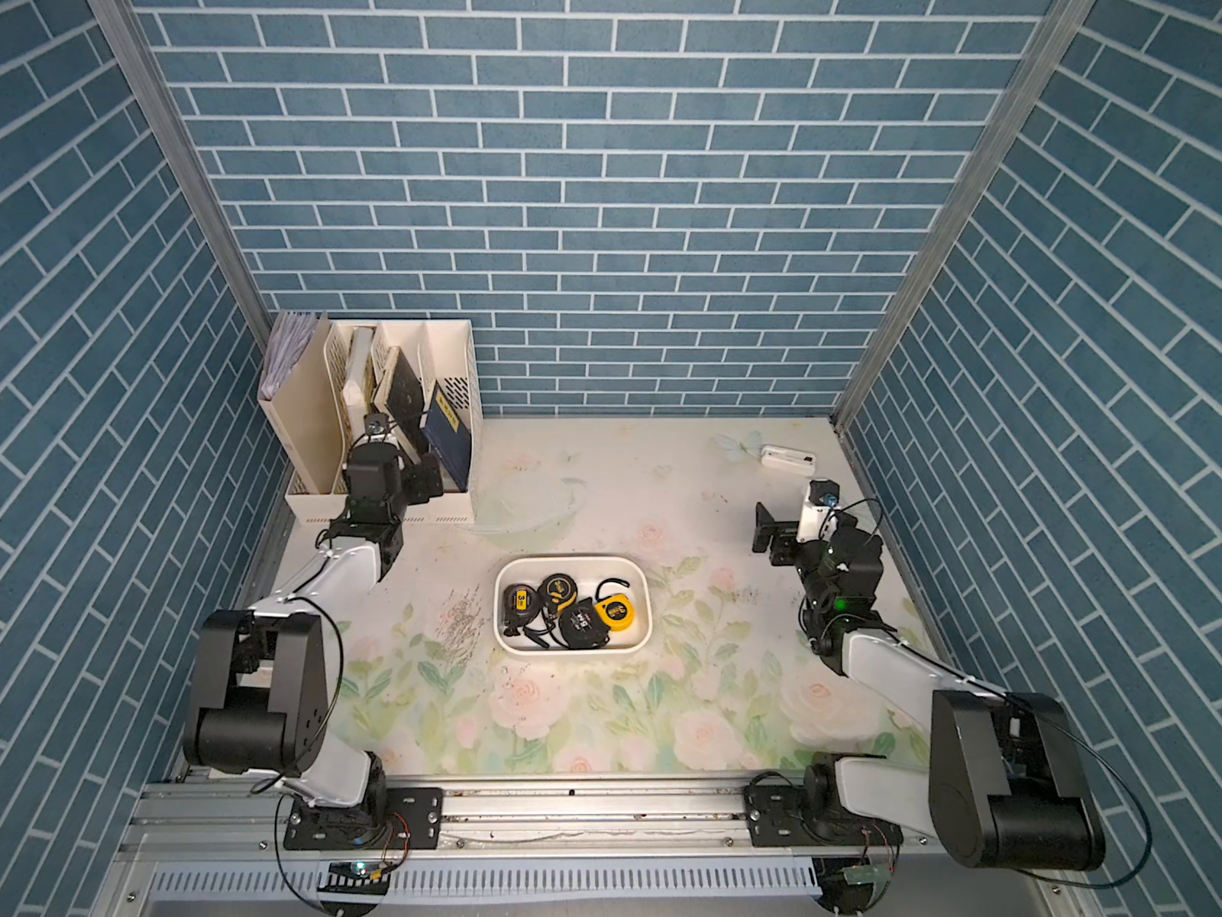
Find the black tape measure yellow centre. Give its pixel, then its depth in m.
(557, 592), 0.933 m
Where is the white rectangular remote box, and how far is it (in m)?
(804, 463), 1.141 m
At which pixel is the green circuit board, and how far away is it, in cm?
(357, 871), 72.6 cm
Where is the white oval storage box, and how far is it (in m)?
(544, 604), 0.925 m
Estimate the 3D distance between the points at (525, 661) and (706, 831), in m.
0.338
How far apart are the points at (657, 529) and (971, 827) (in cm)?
66.0
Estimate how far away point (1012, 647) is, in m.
0.821
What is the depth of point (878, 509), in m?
1.158
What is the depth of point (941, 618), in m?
0.978
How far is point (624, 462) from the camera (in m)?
1.163
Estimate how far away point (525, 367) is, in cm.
117.1
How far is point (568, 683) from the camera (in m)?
0.875
